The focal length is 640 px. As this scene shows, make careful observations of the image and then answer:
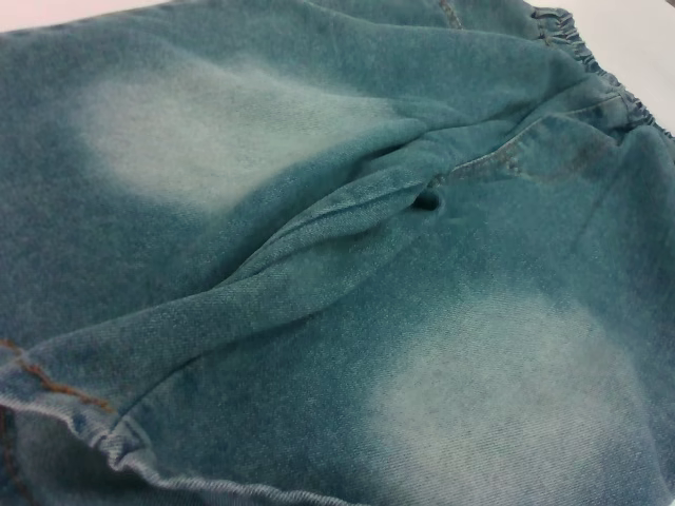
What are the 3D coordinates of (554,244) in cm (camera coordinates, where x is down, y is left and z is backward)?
(-0.7, -12.4, -36.0)

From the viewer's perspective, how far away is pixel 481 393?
276 millimetres

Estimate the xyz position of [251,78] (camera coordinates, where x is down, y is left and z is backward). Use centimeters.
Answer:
(-9.6, 4.3, -34.9)

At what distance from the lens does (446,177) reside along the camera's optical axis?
13.57 inches

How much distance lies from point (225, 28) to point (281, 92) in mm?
54

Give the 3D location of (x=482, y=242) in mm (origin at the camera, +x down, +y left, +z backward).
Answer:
(-7, -80, -338)

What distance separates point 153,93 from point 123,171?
0.06 m

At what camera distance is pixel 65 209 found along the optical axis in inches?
10.25

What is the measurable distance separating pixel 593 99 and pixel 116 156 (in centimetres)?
32.6

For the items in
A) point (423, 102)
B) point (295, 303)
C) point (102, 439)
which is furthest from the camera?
point (423, 102)

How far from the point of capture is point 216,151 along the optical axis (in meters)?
0.31

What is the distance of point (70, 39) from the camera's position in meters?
0.31

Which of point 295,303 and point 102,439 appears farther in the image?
point 295,303

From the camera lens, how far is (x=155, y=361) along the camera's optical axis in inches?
8.23

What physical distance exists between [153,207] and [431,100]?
0.20 meters

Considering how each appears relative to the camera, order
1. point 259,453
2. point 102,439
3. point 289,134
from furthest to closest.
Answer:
point 289,134, point 259,453, point 102,439

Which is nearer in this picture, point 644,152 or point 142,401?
point 142,401

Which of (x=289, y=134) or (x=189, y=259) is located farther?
(x=289, y=134)

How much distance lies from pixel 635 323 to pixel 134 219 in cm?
25.9

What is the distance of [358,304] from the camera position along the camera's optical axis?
11.17 inches

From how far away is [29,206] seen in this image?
0.837ft

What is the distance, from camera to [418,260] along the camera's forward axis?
31.4 centimetres

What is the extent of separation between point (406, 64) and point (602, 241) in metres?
0.16
